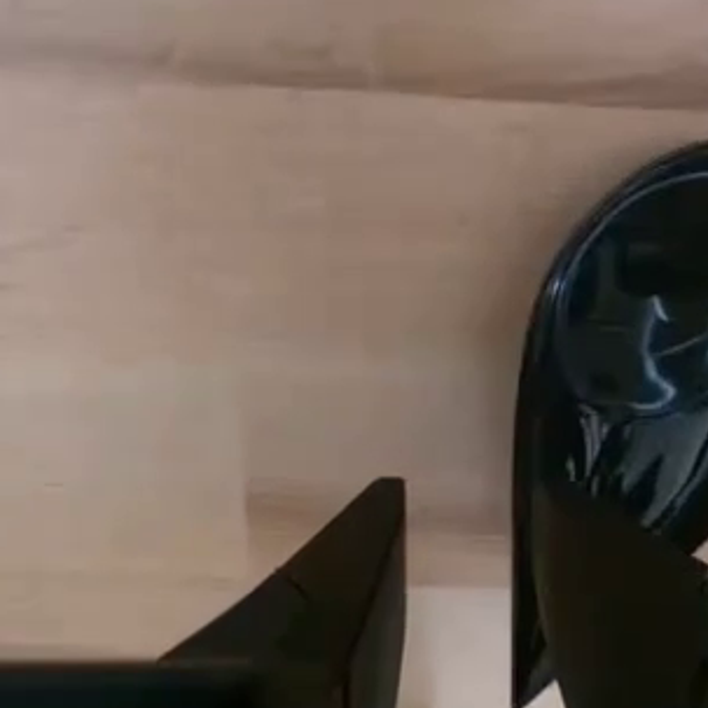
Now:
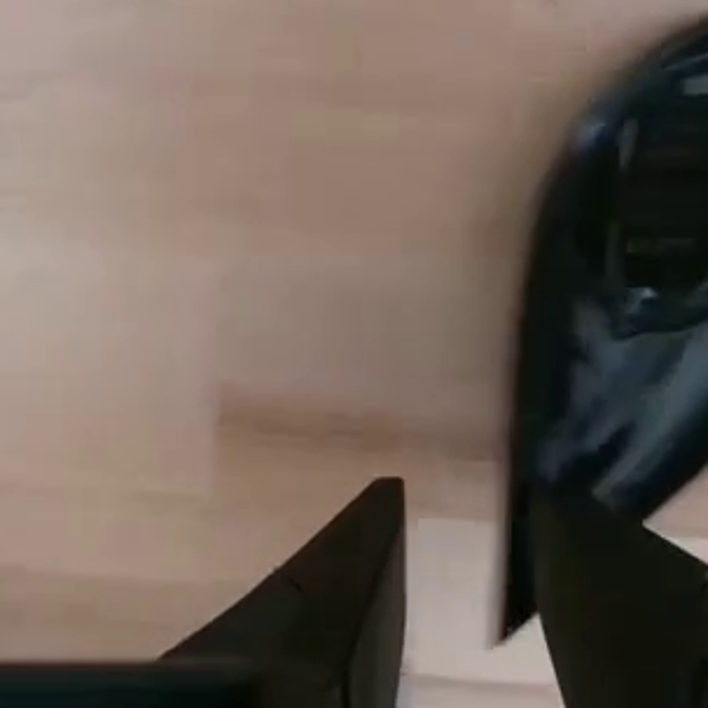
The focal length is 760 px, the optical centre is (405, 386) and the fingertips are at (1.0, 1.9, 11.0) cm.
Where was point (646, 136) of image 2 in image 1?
[626, 256]
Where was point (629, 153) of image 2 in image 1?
[609, 263]
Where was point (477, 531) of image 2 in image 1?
[492, 597]
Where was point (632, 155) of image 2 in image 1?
[612, 265]
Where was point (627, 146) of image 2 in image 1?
[607, 257]
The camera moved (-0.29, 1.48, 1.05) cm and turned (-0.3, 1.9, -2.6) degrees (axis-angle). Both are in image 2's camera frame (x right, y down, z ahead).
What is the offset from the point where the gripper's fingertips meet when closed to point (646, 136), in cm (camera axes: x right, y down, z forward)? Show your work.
Match in image 1: (626, 256)
Lens distortion: small
Corrected for the turn = (626, 256) rotated by (0.3, -1.9, 2.6) degrees = (605, 263)
Shift in y = 263 - 136 = 127 px
Pixels from centre = 263 - 386 = -123 px
Depth = (focal length * move down - pixels from centre * move ahead) / shift = (760 * 1.48 - (-123) * 1.05) / 127 = (1124.8 - (-129.15)) / 127 = 1253.95 / 127 = 9.9 cm
Right of the camera = (x - centre x) * depth / focal length = (646 - 405) * 9.9 / 760 = 3.1 cm
Down from the camera = (y - centre y) * depth / focal length = (136 - 386) * 9.9 / 760 = -3.3 cm
Offset = (right, down, depth) - fingertips = (3.1, -3.3, 9.9) - (1.0, 1.9, 11.0) = (2.1, -5.2, -1.1) cm
Would the fingertips close on that exact spot? no
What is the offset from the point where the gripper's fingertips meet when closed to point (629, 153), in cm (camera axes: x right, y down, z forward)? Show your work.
Match in image 1: (609, 263)
Lens distortion: small
Corrected for the turn = (609, 263) rotated by (0.3, -1.9, 2.6) degrees = (588, 269)
Shift in y = 269 - 153 = 116 px
Pixels from centre = 269 - 386 = -117 px
Depth = (focal length * move down - pixels from centre * move ahead) / shift = (760 * 1.48 - (-117) * 1.05) / 116 = (1124.8 - (-122.85)) / 116 = 1247.65 / 116 = 10.8 cm
Right of the camera = (x - centre x) * depth / focal length = (629 - 405) * 10.8 / 760 = 3.2 cm
Down from the camera = (y - centre y) * depth / focal length = (153 - 386) * 10.8 / 760 = -3.3 cm
Offset = (right, down, depth) - fingertips = (3.2, -3.3, 10.8) - (1.0, 1.9, 11.0) = (2.2, -5.2, -0.2) cm
Would the fingertips close on that exact spot? no
